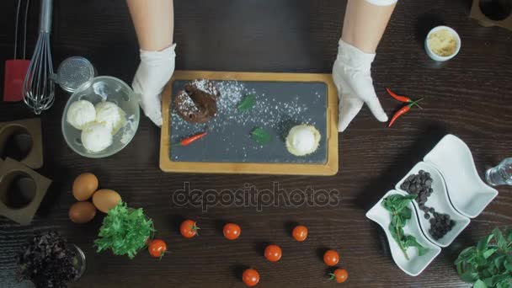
Query: Is the breadth of the glass bowl located at <96, 97> smaller than 6.7 cm?
a. No
b. Yes
Result: a
Query: Not the length, the width: how wide is the white ceramic dish located at <408, 230>?
a. 7 cm
b. 3 cm
Result: a
